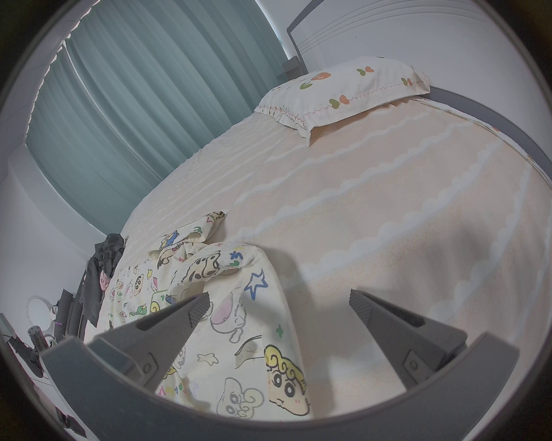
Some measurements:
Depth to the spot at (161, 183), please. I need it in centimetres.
102.7

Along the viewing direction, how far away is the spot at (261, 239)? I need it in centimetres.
17.1

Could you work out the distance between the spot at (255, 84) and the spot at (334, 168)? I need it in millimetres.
1407

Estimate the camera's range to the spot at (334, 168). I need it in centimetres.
19.1

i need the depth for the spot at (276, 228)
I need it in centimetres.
17.1

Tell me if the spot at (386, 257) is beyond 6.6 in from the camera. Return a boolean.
false

